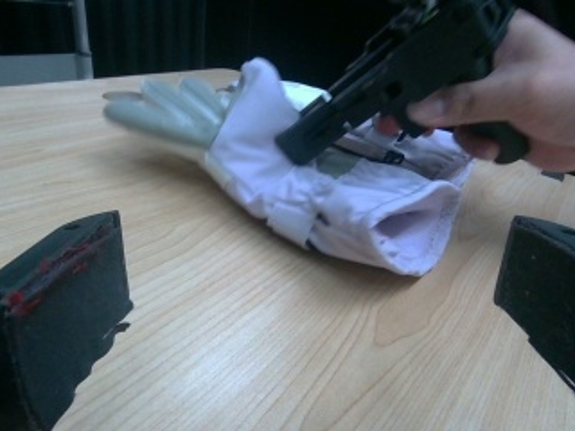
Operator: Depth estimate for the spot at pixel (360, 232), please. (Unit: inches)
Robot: ~7.6in
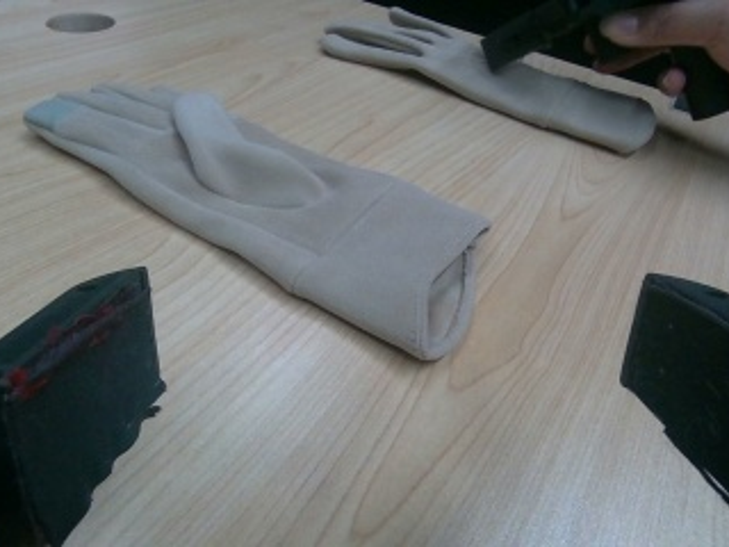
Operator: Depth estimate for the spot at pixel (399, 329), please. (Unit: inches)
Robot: ~6.8in
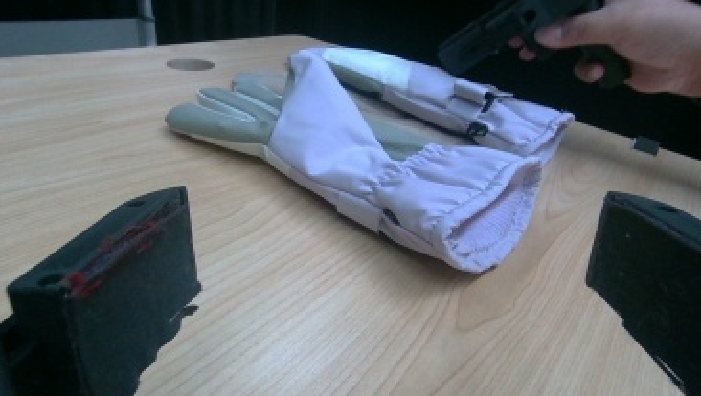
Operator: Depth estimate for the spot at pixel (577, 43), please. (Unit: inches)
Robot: ~12.4in
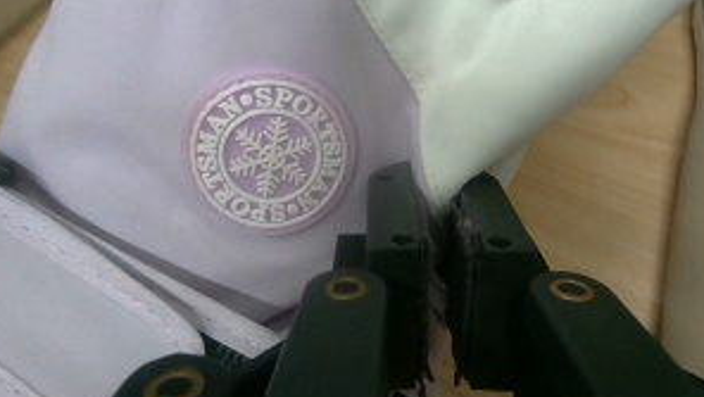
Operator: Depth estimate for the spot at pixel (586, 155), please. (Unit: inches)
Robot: ~7.2in
